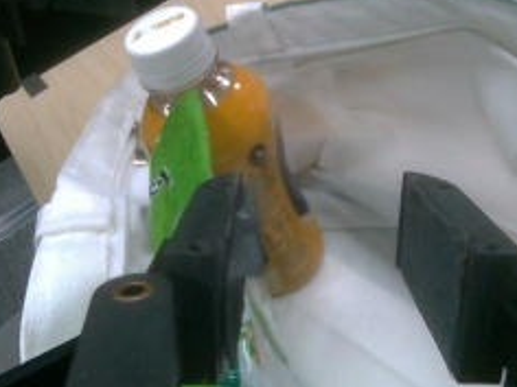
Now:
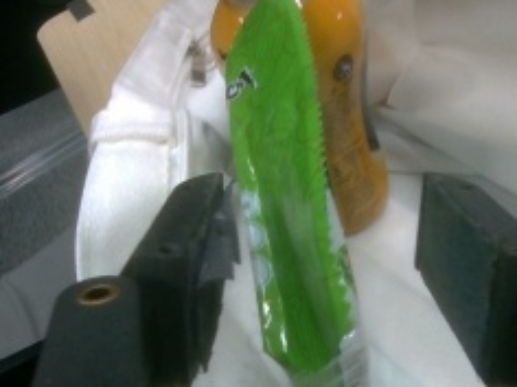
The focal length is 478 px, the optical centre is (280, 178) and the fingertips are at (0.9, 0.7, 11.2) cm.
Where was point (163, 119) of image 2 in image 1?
[103, 208]
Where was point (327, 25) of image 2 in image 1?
[238, 121]
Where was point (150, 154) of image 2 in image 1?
[89, 243]
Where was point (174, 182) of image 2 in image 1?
[112, 268]
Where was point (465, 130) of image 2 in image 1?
[388, 186]
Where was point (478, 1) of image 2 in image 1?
[386, 74]
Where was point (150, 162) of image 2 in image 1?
[89, 252]
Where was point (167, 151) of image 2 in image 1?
[106, 240]
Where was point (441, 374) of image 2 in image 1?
out of view
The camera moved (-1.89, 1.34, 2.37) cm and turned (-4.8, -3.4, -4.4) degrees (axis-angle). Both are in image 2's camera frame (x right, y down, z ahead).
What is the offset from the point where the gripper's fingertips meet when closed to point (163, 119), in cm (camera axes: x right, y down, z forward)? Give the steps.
Match in image 1: (103, 208)
Lens distortion: small
Corrected for the turn = (103, 208) rotated by (4.8, 3.4, 4.4) degrees = (134, 155)
Shift in y = 155 - 119 = 36 px
Pixels from centre = 155 - 178 = -23 px
Depth = (focal length * move down - pixels from centre * move ahead) / shift = (478 * 1.34 - (-23) * 2.37) / 36 = (640.52 - (-54.51)) / 36 = 695.03 / 36 = 19.3 cm
Right of the camera = (x - centre x) * depth / focal length = (163 - 280) * 19.3 / 478 = -4.7 cm
Down from the camera = (y - centre y) * depth / focal length = (119 - 178) * 19.3 / 478 = -2.4 cm
Offset = (right, down, depth) - fingertips = (-4.7, -2.4, 19.3) - (0.9, 0.7, 11.2) = (-5.6, -3.1, 8.1) cm
Between the fingers? no
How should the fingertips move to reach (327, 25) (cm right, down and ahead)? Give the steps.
Match in image 1: (238, 121)
Lens distortion: small
Corrected for the turn = (238, 121) rotated by (4.8, 3.4, 4.4) degrees = (272, 78)
Shift in x = 272 - 327 = -55 px
Pixels from centre = 272 - 280 = -8 px
Depth = (focal length * move right - pixels from centre * move ahead) / shift = (478 * (-1.89) - (-8) * 2.37) / (-55) = (-903.42 - (-18.96)) / (-55) = -884.46 / (-55) = 16.1 cm
Right of the camera = (x - centre x) * depth / focal length = (327 - 280) * 16.1 / 478 = 1.6 cm
Down from the camera = (y - centre y) * depth / focal length = (25 - 178) * 16.1 / 478 = -5.2 cm
Offset = (right, down, depth) - fingertips = (1.6, -5.2, 16.1) - (0.9, 0.7, 11.2) = (0.7, -5.9, 4.9) cm
Between the fingers? no
